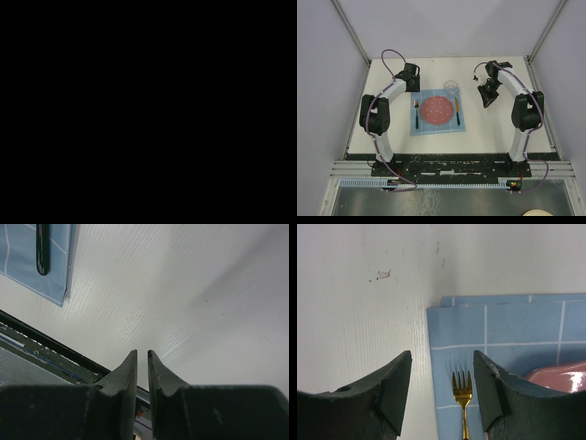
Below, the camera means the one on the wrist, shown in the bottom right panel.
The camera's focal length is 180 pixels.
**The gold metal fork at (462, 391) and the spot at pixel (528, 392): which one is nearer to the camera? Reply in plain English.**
It looks like the spot at pixel (528, 392) is nearer.

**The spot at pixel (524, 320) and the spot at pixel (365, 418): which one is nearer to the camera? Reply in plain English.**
It looks like the spot at pixel (365, 418) is nearer.

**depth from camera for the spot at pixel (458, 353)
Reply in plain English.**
20.8 centimetres from the camera.

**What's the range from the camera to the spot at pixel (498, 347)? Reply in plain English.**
About 20.3 centimetres from the camera.

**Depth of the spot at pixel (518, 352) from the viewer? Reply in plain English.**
Depth: 20.3 centimetres.

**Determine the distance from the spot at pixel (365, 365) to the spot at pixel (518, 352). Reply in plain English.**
I get 18.8 centimetres.

